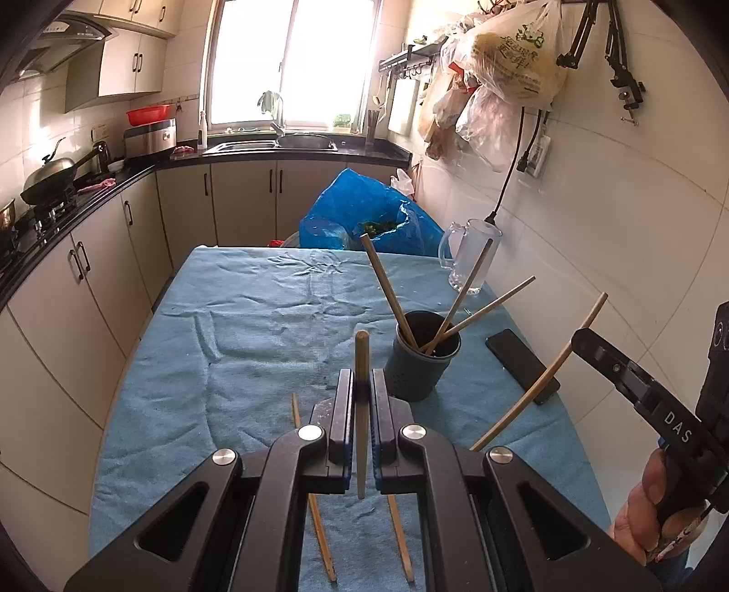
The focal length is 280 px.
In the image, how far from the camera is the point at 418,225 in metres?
0.751

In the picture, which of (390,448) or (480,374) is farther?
(480,374)

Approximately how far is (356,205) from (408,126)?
0.894m

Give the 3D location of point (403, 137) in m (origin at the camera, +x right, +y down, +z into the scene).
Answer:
(0.245, -0.993, 1.439)

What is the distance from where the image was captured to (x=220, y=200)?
1328 millimetres

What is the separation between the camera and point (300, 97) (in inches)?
60.33

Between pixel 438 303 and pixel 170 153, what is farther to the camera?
pixel 170 153

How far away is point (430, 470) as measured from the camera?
0.206 feet

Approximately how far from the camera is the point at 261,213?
1434mm

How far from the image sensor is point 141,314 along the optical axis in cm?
115.0

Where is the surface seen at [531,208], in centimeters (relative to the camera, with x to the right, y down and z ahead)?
(43.6, -24.9, 59.8)

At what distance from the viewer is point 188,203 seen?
129.0cm

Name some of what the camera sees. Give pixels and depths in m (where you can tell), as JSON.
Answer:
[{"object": "blue cloth", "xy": [255, 328], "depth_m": 0.423}, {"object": "chopstick", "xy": [361, 364]}]

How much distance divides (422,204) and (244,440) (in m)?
1.246

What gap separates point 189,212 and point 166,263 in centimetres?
38.3

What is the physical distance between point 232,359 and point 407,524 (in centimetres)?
31.5

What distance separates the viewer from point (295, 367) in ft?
1.244

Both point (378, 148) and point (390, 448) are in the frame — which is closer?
point (390, 448)
